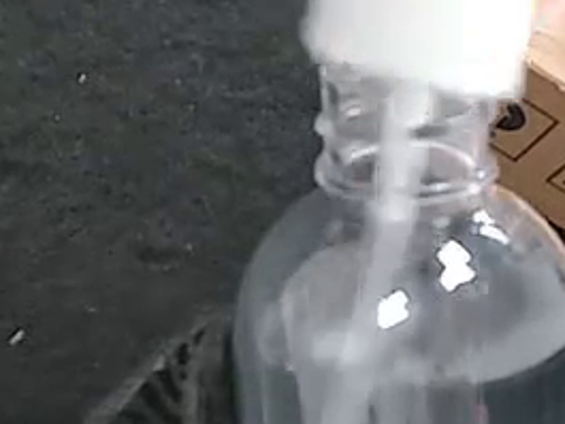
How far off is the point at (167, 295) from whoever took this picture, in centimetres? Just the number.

21

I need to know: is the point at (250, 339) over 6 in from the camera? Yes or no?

no

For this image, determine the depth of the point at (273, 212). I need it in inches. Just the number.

9

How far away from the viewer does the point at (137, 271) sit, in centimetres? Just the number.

21

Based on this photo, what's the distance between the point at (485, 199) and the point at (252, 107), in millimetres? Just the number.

134

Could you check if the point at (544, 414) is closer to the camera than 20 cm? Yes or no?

yes

